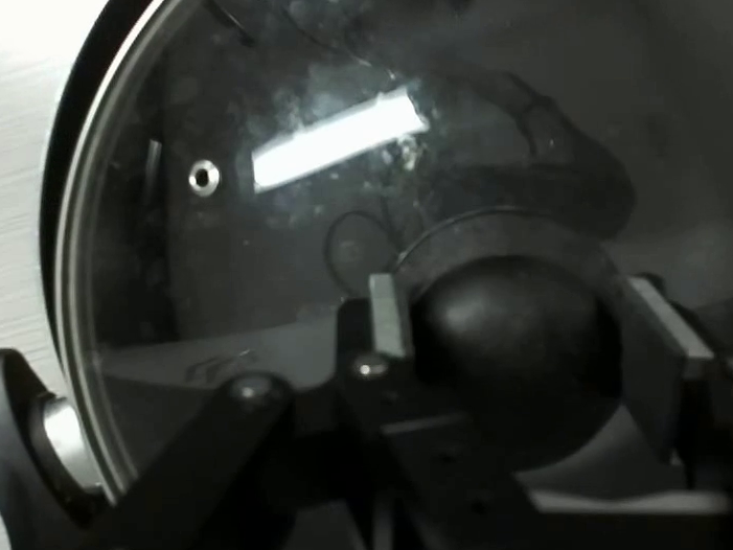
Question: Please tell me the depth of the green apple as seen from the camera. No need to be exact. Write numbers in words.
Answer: can't see any green apple

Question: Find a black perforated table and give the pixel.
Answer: not in the image

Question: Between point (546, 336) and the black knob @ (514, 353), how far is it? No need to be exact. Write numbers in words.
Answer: seven millimetres

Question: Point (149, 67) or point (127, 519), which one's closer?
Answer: point (127, 519)

